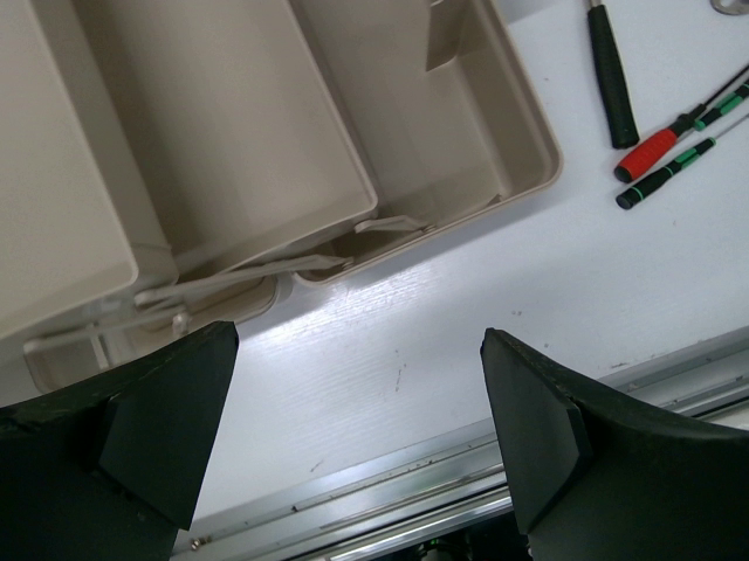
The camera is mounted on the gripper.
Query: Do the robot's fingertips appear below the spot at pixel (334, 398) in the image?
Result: No.
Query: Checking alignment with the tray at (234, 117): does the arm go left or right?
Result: Left.
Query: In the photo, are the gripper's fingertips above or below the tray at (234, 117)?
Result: Below.
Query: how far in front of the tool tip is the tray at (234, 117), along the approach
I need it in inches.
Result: 8.3 in.
